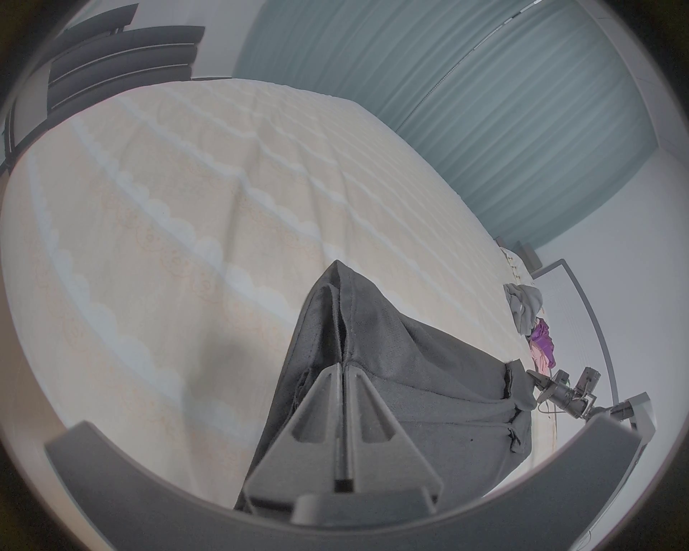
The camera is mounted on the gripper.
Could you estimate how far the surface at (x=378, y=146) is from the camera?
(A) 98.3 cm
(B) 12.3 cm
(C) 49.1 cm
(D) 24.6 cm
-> C
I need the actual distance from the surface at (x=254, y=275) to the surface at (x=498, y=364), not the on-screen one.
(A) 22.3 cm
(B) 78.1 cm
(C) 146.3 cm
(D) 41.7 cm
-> D
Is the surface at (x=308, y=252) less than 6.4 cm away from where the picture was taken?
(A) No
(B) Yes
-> A
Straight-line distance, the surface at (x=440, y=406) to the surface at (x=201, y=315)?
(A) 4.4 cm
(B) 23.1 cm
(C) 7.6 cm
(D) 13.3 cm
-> B
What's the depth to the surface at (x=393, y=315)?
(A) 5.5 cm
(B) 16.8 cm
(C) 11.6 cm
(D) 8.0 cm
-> B
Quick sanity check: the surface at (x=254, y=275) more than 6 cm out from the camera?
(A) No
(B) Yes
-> B
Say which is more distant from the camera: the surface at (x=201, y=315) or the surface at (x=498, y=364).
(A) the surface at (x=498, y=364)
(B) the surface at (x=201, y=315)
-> A
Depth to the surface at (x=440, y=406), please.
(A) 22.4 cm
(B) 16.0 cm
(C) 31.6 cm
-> B
